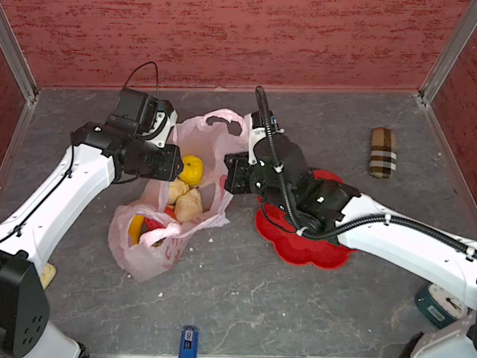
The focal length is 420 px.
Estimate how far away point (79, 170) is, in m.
0.544
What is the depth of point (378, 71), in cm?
121.0
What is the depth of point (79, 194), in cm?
53.2
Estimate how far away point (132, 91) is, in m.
0.667
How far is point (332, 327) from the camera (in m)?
0.828
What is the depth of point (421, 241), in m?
0.498
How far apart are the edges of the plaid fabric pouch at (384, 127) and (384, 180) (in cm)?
15.6
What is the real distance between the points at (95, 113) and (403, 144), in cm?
85.5
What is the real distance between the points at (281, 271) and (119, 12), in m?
0.735
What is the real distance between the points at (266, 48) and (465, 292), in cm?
80.6
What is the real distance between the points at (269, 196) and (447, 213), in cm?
59.8
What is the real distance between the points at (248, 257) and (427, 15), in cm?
76.4
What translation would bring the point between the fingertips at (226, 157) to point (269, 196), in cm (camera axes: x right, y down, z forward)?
6.3, 5.2, -15.5
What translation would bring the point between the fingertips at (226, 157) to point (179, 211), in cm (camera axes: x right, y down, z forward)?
-10.0, 12.8, 12.3
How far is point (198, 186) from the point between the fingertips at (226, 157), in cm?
21.9
